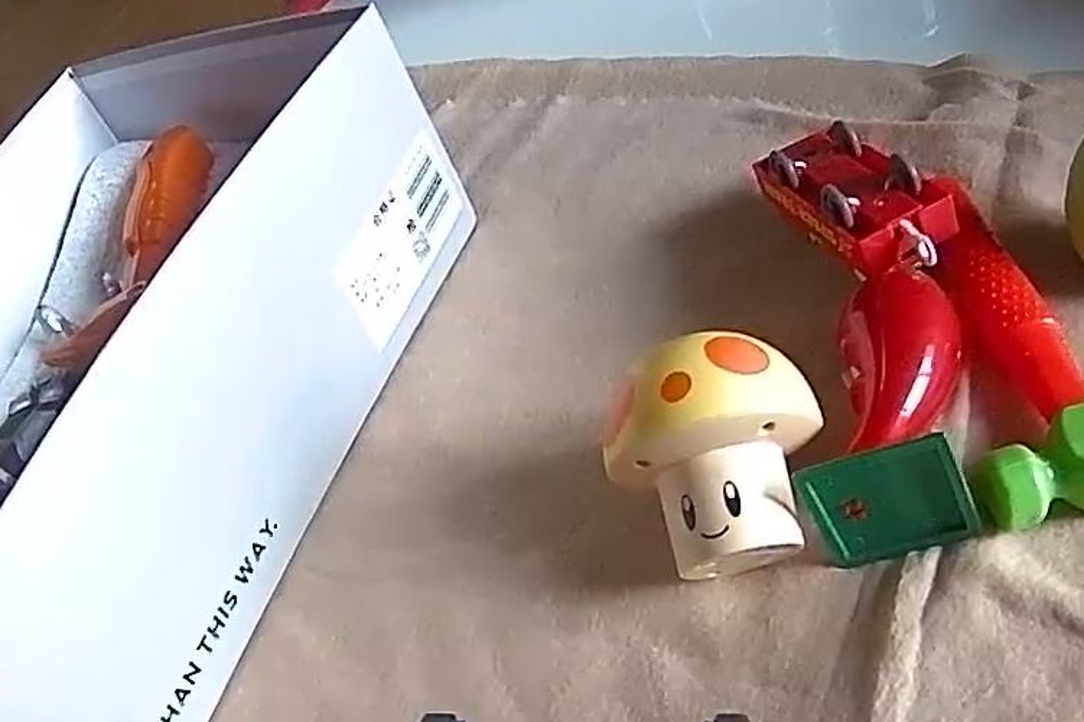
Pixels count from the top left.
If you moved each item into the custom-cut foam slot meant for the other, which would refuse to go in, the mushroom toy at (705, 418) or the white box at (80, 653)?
the white box
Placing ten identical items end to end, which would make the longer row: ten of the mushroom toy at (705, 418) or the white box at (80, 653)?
the white box
